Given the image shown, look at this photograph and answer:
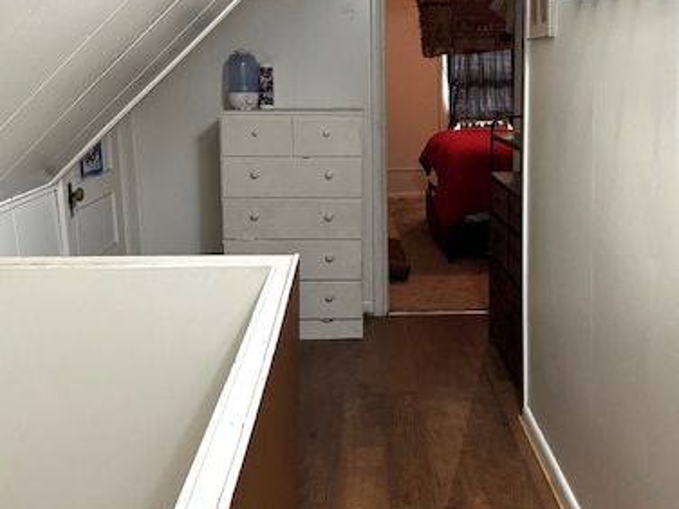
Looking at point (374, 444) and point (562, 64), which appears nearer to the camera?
point (562, 64)

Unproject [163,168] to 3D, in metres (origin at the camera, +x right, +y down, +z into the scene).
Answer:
(-0.90, -0.44, 3.95)

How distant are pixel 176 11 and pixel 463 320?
8.08 ft

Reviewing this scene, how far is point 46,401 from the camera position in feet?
6.20

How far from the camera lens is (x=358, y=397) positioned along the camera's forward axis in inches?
120

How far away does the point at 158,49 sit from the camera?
2173 millimetres

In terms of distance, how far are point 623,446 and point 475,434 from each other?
1.03 metres

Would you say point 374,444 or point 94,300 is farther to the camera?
point 374,444

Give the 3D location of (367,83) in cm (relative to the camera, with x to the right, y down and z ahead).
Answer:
(14, -85, 378)

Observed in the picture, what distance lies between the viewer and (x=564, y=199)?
2.12m

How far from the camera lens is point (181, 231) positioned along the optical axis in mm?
4026

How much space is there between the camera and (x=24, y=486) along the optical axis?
194 cm

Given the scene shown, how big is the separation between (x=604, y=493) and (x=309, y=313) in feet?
6.39

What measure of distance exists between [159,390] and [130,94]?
3.61ft

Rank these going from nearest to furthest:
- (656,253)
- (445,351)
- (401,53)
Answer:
1. (656,253)
2. (445,351)
3. (401,53)

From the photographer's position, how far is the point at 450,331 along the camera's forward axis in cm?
377

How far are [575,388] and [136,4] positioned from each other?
1.48 meters

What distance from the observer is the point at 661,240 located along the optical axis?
1.45m

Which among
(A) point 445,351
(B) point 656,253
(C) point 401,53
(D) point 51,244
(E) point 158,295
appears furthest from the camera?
(C) point 401,53

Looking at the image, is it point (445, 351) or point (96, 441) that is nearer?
point (96, 441)

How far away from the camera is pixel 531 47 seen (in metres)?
2.42

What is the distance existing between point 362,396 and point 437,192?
2.19 meters

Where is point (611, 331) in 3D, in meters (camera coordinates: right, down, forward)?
(0.63, 0.18, 1.76)
